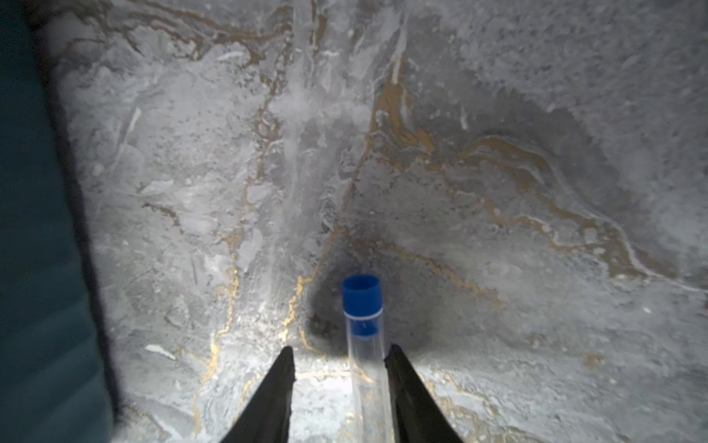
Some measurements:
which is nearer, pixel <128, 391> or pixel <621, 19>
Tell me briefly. Going with pixel <621, 19>.
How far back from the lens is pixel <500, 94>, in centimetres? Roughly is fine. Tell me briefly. Depth: 10 centimetres.
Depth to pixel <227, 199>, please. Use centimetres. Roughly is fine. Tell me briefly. Somewhere near 10 centimetres.
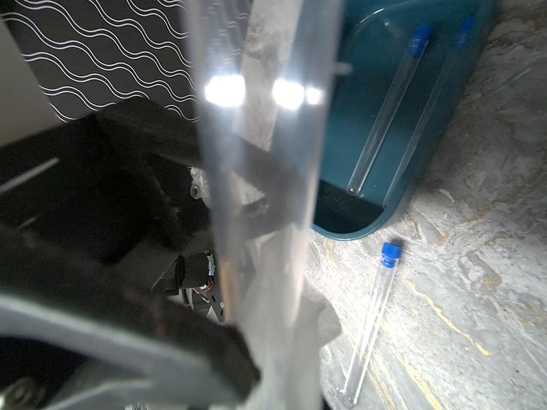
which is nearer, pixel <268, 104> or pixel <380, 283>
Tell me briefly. Going with pixel <268, 104>.
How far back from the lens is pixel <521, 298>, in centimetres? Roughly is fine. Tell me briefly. Depth: 17 centimetres.
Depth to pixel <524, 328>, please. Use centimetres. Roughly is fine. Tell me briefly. Somewhere near 17 centimetres.
